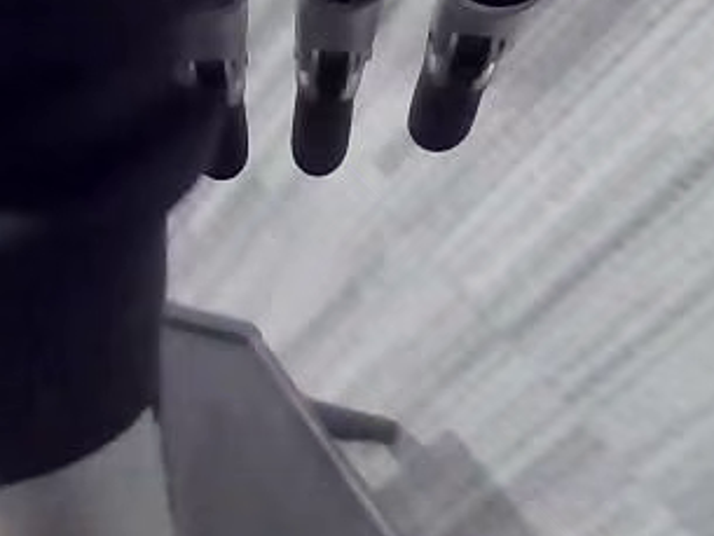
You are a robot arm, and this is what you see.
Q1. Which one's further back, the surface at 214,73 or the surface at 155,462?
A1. The surface at 214,73.

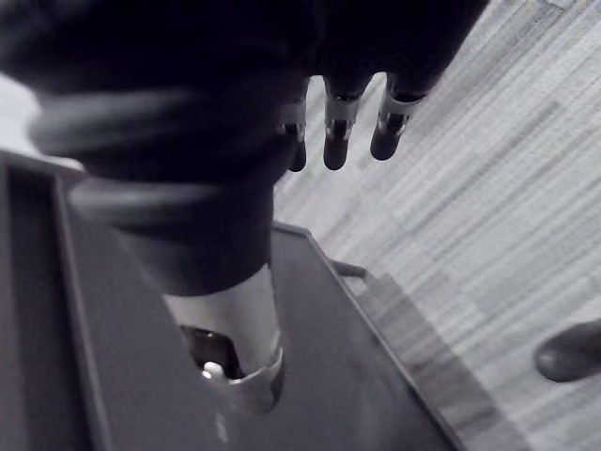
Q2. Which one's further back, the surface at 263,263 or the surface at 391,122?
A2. The surface at 391,122.

